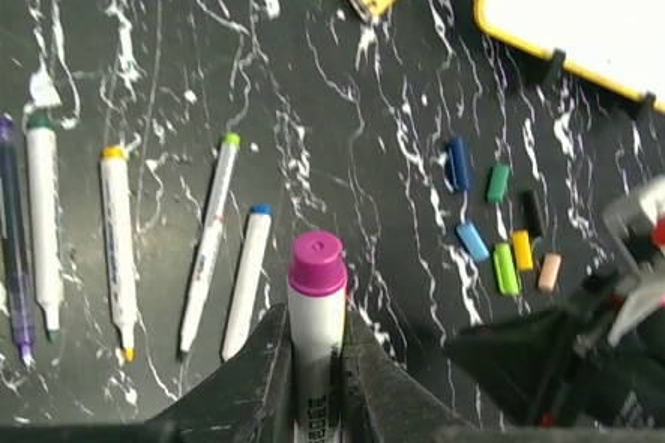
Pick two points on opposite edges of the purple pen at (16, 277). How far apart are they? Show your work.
True span: about 12.0 cm
Endpoints: (0, 118), (26, 364)
Span in pixels = sqrt((26 - 0)^2 + (364 - 118)^2) = 247 px
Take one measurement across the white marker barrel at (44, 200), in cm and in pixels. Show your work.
True span: about 11.4 cm
Endpoints: (40, 114), (51, 338)
Span in pixels = sqrt((51 - 40)^2 + (338 - 114)^2) = 224 px
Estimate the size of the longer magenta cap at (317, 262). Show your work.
True span: about 1.2 cm
Endpoints: (317, 232), (317, 296)
Span in pixels = 296 - 232 = 64 px
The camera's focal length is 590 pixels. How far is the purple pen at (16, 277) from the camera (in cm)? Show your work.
Depth = focal length * true span / span in pixels = 590 * 12.0 / 247 = 28.7 cm
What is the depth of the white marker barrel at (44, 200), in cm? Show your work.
Depth = focal length * true span / span in pixels = 590 * 11.4 / 224 = 30.0 cm
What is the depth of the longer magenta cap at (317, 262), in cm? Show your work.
Depth = focal length * true span / span in pixels = 590 * 1.2 / 64 = 11.1 cm
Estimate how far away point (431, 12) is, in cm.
46.6
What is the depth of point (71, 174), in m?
0.306
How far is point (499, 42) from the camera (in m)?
0.507
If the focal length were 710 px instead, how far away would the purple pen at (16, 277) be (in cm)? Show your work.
Depth = focal length * true span / span in pixels = 710 * 12.0 / 247 = 34.5 cm
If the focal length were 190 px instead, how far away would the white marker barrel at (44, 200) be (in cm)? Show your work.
Depth = focal length * true span / span in pixels = 190 * 11.4 / 224 = 9.7 cm
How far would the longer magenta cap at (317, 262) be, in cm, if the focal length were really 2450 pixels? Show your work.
Depth = focal length * true span / span in pixels = 2450 * 1.2 / 64 = 45.9 cm
